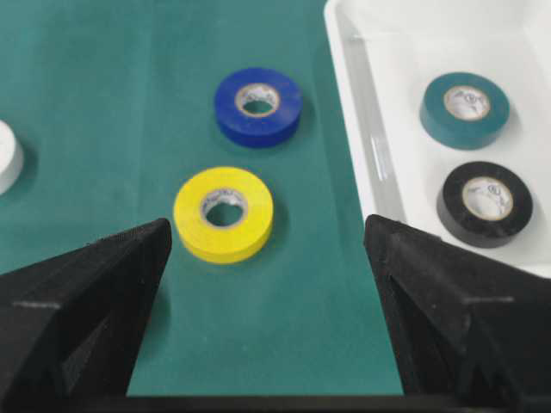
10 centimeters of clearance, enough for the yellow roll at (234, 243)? Yes.
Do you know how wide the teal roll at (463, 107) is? 6.7 centimeters.
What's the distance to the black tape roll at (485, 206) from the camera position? 41.6 centimeters.
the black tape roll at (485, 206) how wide 6.3 centimeters.
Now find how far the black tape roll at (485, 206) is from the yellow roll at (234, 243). 18.8 centimeters.
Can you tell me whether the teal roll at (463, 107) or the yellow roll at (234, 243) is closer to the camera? The yellow roll.
